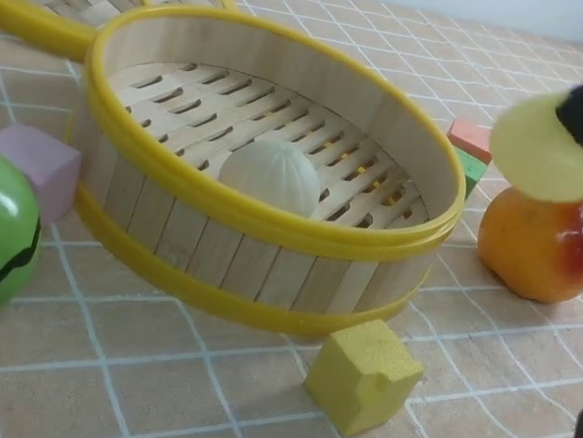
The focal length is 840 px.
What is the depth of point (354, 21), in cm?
83.4
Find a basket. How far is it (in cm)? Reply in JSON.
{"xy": [205, 78], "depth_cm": 54.5}
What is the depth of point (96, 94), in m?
0.404
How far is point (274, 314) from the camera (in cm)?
41.1
